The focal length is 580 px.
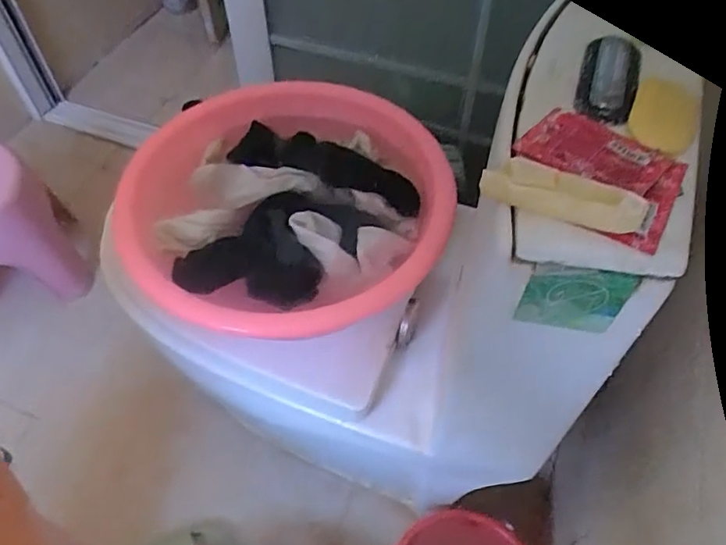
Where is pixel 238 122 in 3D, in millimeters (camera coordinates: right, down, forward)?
(-166, -199, 768)

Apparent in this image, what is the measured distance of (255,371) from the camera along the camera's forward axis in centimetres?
69.2

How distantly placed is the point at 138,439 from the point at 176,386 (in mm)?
119

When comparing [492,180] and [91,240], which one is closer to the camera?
[492,180]

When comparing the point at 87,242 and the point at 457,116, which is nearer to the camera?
the point at 457,116

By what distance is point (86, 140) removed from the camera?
1780mm

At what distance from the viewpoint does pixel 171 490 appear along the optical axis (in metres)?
1.04

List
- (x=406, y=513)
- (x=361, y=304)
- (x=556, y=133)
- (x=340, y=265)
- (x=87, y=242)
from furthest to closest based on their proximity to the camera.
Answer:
(x=87, y=242) → (x=406, y=513) → (x=340, y=265) → (x=361, y=304) → (x=556, y=133)

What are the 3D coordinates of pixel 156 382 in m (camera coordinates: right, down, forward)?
(-0.423, 0.226, 1.179)

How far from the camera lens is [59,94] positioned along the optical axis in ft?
6.06

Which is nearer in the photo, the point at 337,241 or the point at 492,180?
the point at 492,180

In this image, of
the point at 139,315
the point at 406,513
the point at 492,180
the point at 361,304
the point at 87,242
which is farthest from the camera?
the point at 87,242

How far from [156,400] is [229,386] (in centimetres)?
48.6

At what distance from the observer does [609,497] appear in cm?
96.8

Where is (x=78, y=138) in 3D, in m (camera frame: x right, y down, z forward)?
(-0.879, -0.414, 1.780)

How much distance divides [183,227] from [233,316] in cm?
17.8

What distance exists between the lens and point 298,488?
3.437 ft

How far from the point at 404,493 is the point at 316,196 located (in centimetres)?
58.2

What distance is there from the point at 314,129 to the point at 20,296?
2.780 feet

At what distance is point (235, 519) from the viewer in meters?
1.02

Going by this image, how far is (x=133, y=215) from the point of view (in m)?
0.68

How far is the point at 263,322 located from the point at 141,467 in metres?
0.66

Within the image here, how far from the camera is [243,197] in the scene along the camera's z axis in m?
0.72
